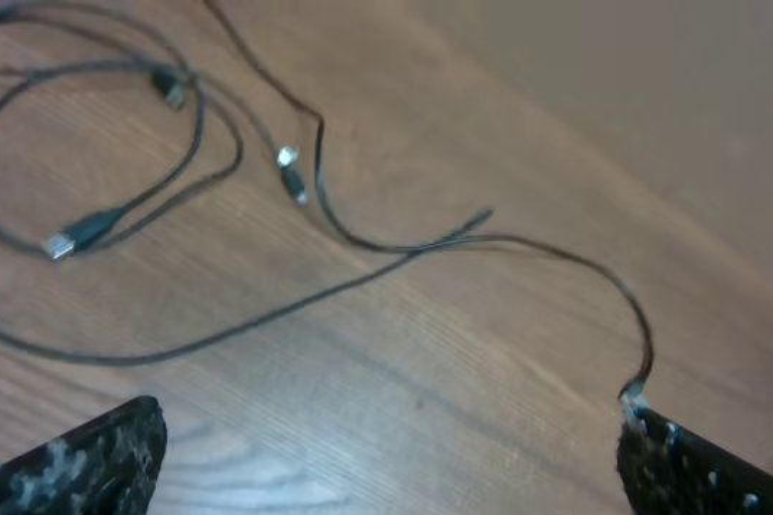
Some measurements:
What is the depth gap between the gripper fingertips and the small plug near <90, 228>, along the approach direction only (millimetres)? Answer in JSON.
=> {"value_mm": 190}
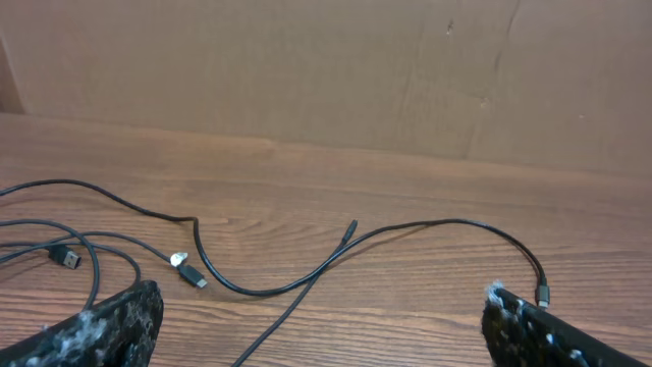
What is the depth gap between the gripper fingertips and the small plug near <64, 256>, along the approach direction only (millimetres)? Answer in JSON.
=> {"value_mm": 170}
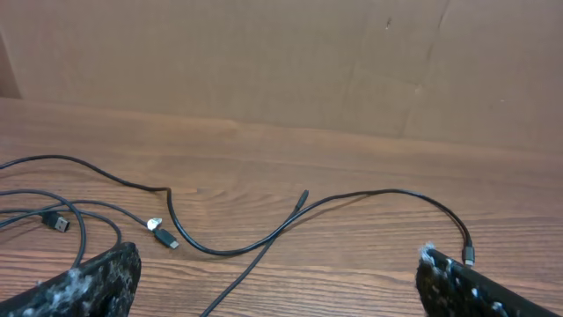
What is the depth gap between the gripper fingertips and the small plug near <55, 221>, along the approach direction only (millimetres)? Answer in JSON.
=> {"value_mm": 170}
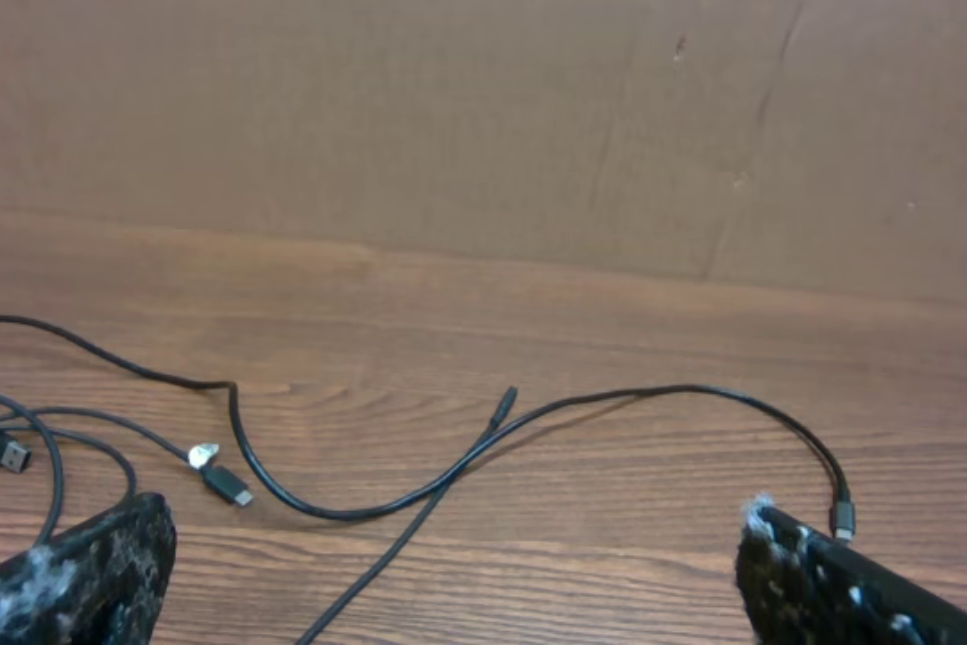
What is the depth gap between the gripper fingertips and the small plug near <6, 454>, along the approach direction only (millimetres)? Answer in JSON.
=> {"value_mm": 169}
